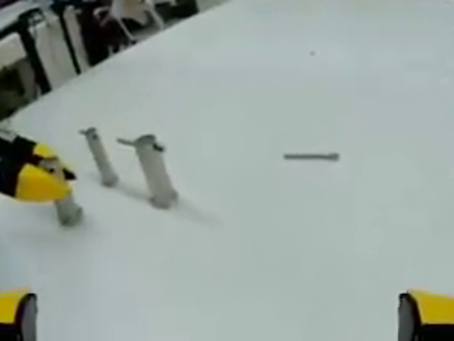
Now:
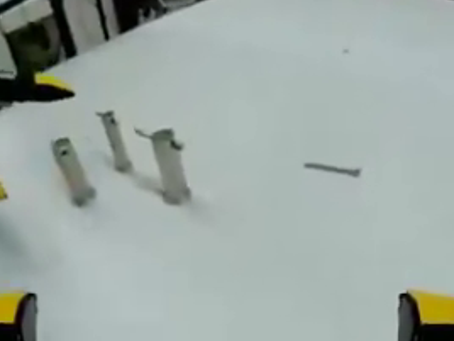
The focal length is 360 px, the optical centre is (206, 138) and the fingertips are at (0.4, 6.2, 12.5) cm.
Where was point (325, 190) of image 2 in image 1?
[306, 182]
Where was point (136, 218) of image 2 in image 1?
[126, 226]
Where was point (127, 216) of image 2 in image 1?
[118, 225]
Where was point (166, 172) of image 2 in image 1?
[152, 178]
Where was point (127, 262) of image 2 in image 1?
[122, 266]
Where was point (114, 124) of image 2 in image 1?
[97, 140]
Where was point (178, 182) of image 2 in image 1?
[164, 186]
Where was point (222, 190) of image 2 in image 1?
[209, 192]
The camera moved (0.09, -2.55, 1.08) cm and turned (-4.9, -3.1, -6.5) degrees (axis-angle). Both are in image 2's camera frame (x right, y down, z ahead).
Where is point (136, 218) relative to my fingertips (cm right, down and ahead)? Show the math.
Same point in image 1: (126, 226)
Lens distortion: small
Without the rotation = (126, 226) rotated by (4.9, 3.1, 6.5) degrees = (140, 185)
Shift in y = 185 - 218 = -33 px
Pixels from centre = 185 - 138 = 47 px
Depth = (focal length · move down - pixels from centre · move ahead) / shift = (360 · (-2.55) - 47 · 1.08) / (-33) = (-918 - 50.76) / (-33) = -968.76 / (-33) = 29.4 cm
Right of the camera ≈ -6.0 cm
Down from the camera ≈ 6.7 cm
From the fingertips = (right, down, depth) - fingertips = (-6.0, 6.7, 29.4) - (0.4, 6.2, 12.5) = (-6.4, 0.5, 16.9) cm
Between the fingers? no
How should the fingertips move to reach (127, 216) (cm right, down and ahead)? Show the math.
Same point in image 1: (118, 225)
Lens distortion: small
Without the rotation = (118, 225) rotated by (4.9, 3.1, 6.5) degrees = (132, 183)
Shift in y = 183 - 216 = -33 px
Pixels from centre = 183 - 138 = 45 px
Depth = (focal length · move down - pixels from centre · move ahead) / shift = (360 · (-2.55) - 45 · 1.08) / (-33) = (-918 - 48.6) / (-33) = -966.6 / (-33) = 29.3 cm
Right of the camera ≈ -6.7 cm
Down from the camera ≈ 6.5 cm
From the fingertips = (right, down, depth) - fingertips = (-6.7, 6.5, 29.3) - (0.4, 6.2, 12.5) = (-7.1, 0.3, 16.8) cm
Between the fingers? no
